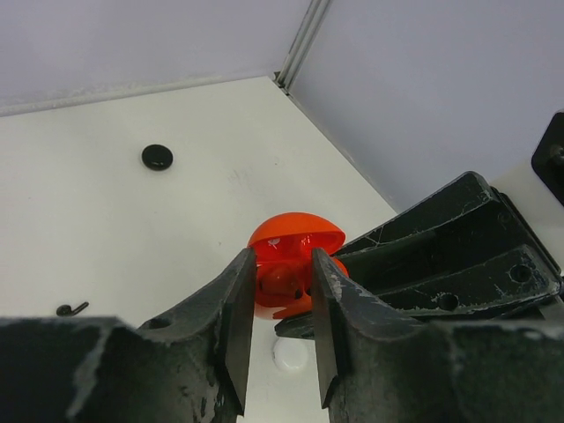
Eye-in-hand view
### For this image, determine the depth of point <474, 45>.
23.6 inches

### How much distance lies between point <531, 404> and point <474, 45>, point to point?
28.3 inches

### Between point <100, 20> and point <531, 404>, which is nearer the lens?
Point <531, 404>

